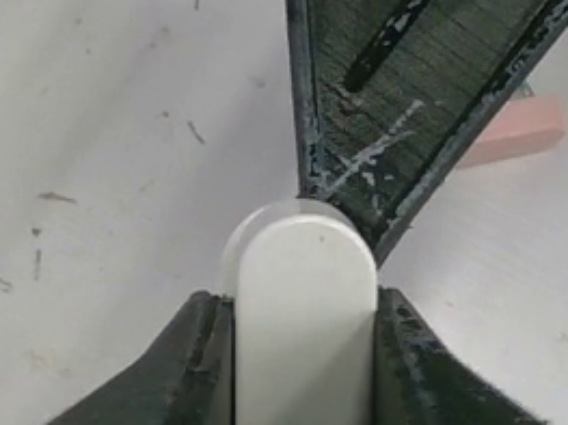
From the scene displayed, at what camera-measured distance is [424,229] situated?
343 millimetres

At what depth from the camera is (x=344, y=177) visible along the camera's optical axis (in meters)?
0.15

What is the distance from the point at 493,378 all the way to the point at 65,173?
19.0cm

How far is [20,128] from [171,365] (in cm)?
27.8

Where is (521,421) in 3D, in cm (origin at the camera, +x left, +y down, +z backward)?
(-2.5, 2.2, -8.8)

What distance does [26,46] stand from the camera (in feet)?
1.24

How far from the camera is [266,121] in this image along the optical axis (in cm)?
36.2

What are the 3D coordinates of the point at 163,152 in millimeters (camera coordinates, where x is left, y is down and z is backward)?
(50, -25, -357)

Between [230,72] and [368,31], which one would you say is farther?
[230,72]

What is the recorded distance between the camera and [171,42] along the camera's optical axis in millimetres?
377

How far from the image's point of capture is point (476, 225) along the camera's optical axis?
0.34 m

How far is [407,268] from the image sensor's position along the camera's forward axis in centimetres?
33.7

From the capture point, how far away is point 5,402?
1.044ft

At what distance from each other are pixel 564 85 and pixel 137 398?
1.039 feet

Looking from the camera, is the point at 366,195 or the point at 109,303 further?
the point at 109,303

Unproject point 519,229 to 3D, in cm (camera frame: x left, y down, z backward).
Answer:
(-9.6, 0.7, -34.3)

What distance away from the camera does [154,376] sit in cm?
10.3

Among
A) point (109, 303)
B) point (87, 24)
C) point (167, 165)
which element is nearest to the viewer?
point (109, 303)

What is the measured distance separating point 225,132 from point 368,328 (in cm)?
24.0

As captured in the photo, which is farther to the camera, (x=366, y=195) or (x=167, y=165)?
(x=167, y=165)

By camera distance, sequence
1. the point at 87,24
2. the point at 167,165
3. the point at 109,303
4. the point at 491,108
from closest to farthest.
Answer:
the point at 491,108 → the point at 109,303 → the point at 167,165 → the point at 87,24

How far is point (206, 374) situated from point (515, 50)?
0.08m
